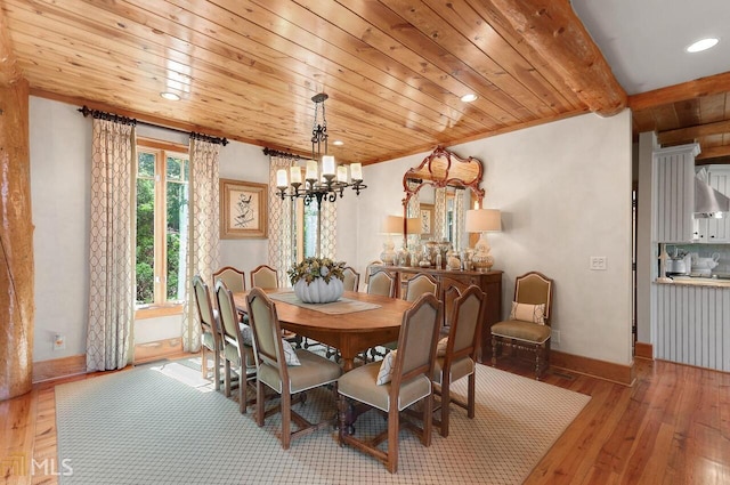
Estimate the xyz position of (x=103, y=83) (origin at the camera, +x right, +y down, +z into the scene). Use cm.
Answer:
(-225, -136, 307)

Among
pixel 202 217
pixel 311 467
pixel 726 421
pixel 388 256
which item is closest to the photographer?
pixel 311 467

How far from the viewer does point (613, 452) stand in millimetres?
2238

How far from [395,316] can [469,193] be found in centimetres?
243

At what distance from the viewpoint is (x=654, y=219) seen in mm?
4074

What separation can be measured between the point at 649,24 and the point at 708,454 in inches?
106

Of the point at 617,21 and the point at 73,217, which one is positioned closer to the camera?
the point at 617,21

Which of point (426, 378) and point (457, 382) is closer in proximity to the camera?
point (426, 378)

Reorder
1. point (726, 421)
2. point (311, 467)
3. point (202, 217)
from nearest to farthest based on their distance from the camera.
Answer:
point (311, 467), point (726, 421), point (202, 217)

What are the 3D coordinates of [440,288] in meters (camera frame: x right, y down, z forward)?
(0.88, 0.53, 4.14)

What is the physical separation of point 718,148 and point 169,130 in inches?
275

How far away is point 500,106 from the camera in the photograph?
3461 millimetres

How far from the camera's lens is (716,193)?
180 inches

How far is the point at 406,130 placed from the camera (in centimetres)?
425

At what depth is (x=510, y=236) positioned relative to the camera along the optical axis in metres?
4.11

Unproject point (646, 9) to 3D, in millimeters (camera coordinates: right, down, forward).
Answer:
(1629, -1348, 2068)

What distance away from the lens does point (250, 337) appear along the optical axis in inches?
114

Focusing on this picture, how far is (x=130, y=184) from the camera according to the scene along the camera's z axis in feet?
12.3

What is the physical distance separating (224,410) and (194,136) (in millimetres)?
3049

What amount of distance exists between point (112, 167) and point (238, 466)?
316cm

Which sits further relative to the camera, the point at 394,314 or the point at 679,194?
the point at 679,194

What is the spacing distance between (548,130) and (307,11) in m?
2.86

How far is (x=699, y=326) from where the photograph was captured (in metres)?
3.76
